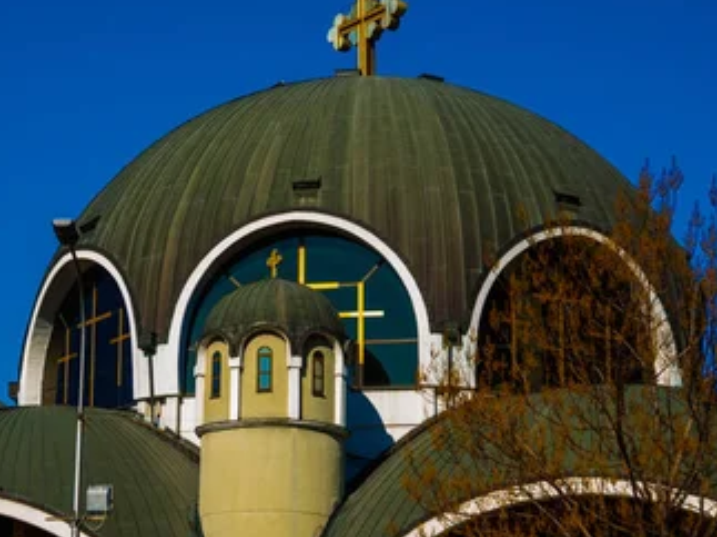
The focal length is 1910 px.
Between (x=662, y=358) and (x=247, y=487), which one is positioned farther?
(x=247, y=487)

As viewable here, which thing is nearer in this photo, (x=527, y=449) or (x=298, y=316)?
(x=527, y=449)

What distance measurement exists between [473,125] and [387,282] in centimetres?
410

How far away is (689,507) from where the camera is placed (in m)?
19.6

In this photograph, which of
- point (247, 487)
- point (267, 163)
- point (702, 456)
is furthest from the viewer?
point (267, 163)

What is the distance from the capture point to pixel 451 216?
98.8 ft

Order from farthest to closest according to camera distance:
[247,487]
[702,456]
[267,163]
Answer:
[267,163] → [247,487] → [702,456]

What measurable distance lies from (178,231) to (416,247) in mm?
4009

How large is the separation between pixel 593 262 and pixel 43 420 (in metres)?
10.0

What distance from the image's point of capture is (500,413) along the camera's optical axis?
19.7m

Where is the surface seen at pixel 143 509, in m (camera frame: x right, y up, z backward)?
(-2.99, -3.35, -26.40)

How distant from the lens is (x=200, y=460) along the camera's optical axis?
27.3 m

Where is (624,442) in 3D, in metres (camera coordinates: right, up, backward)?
(2.71, -1.78, -19.66)

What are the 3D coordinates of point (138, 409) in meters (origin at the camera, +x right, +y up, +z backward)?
(-3.49, -2.24, -30.23)

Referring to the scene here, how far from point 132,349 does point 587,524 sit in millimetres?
11996

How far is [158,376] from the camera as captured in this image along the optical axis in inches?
1183

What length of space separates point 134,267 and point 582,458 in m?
12.9

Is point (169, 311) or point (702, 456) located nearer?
point (702, 456)

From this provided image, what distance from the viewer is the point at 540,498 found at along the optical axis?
20473mm

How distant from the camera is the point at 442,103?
33.3 meters

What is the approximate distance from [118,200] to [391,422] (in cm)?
691

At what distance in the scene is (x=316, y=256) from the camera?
99.1ft

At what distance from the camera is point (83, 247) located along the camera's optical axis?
32.1m
